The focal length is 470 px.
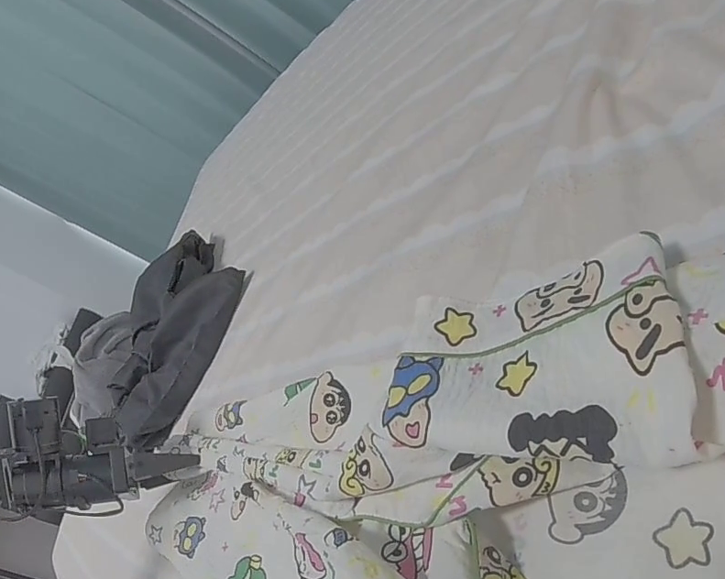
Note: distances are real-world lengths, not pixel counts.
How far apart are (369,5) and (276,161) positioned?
46.1cm

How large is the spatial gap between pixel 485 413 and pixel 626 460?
6.7cm

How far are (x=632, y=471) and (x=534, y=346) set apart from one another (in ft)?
0.24

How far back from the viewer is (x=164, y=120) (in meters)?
1.93

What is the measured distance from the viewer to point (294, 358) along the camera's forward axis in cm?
44.0

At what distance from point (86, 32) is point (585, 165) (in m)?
1.99

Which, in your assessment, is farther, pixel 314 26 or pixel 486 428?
pixel 314 26

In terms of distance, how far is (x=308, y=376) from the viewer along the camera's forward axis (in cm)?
40.4

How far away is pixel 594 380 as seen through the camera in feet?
0.60

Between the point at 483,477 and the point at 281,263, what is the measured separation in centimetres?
43.1

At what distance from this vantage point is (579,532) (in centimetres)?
17.5

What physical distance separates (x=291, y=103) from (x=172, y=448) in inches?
33.37

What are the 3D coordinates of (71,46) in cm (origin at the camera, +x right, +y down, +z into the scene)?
(-113.2, -100.8, 162.5)

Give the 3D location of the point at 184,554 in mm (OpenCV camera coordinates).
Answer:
(-165, 243, 380)

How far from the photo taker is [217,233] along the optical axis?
3.214ft

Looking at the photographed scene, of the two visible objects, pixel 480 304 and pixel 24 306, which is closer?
pixel 480 304

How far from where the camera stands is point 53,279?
96.56 inches

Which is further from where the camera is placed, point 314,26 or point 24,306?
point 24,306

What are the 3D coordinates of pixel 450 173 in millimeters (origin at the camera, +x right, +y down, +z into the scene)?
(73, -96, 393)

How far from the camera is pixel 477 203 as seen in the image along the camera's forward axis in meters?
0.34

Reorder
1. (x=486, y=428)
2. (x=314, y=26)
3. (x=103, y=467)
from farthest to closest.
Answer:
(x=314, y=26) > (x=103, y=467) > (x=486, y=428)

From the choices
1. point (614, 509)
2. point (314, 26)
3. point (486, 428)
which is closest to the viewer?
point (614, 509)

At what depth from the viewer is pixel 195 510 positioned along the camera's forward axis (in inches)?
16.35
